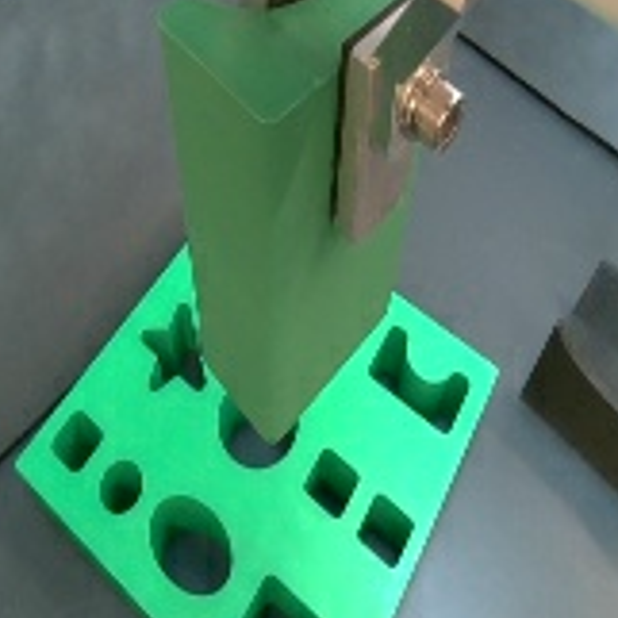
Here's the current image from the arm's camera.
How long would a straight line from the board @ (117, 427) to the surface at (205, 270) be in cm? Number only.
25.1

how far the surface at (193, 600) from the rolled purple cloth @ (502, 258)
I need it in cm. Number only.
no rolled purple cloth in view

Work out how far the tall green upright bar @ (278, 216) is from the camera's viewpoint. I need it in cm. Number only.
13.0

